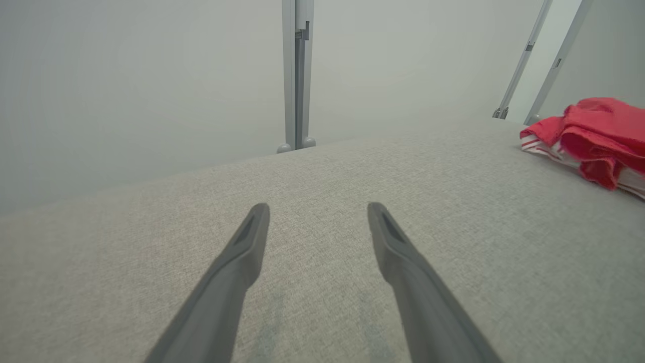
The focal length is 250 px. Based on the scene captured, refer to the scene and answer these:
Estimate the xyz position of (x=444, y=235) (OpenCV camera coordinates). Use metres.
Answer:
(0.093, 0.032, 0.186)

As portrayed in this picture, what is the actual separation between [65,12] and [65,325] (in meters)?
0.44

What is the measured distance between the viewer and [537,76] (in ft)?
3.13

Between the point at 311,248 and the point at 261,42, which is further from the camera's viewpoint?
the point at 261,42

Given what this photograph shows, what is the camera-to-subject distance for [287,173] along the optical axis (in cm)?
26.2

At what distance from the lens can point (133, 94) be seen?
410 mm

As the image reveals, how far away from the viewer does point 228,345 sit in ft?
0.21

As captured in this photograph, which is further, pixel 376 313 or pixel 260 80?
pixel 260 80

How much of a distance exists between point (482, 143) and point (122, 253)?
1.463ft

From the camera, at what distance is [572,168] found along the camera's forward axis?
312 millimetres

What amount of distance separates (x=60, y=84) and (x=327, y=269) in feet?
1.63

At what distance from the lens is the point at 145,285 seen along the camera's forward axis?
0.14 meters

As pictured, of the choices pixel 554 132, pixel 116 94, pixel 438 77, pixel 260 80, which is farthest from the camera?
pixel 438 77

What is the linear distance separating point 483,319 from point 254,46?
21.32 inches

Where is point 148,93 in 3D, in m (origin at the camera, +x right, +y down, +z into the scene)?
(-0.303, -0.175, 0.420)

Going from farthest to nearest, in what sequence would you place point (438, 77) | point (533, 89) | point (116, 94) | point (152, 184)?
point (533, 89) > point (438, 77) > point (116, 94) > point (152, 184)

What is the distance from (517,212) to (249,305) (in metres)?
0.24

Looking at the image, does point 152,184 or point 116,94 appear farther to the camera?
point 116,94

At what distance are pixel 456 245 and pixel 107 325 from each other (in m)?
0.22

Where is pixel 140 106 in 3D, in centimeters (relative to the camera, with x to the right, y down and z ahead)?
(-32.0, -15.3, 42.4)

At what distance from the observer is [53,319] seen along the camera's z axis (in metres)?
0.12

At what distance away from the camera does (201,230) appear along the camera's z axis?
181mm

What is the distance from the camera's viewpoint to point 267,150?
0.61m
